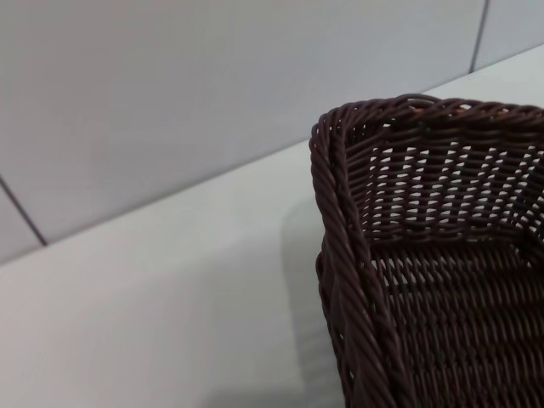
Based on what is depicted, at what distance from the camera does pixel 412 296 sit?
0.430 m

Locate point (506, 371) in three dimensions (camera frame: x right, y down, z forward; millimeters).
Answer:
(176, 121, 384)

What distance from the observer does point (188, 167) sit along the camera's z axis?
0.523 metres

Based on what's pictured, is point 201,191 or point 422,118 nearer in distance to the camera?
point 422,118

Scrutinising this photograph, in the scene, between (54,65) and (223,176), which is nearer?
(54,65)

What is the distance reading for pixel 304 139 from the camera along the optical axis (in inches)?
22.54

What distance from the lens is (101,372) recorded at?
41.8 cm

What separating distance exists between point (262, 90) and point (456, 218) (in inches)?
8.40

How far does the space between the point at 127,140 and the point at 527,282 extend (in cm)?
36.3

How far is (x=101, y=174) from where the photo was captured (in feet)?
1.570

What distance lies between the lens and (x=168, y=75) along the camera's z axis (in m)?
0.440

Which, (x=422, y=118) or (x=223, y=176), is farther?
(x=223, y=176)

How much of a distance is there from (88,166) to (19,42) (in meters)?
0.127

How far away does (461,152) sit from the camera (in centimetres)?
40.2

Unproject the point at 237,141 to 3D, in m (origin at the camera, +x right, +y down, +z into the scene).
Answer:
(-0.029, -0.066, 0.530)

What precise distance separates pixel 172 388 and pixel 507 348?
10.10 inches

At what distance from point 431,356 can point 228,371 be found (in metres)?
0.155

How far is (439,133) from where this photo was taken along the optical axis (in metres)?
0.387

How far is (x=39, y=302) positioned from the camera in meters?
0.466

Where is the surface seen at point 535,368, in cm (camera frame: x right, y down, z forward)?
(19.9, 12.0, 38.6)

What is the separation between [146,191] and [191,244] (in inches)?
3.07
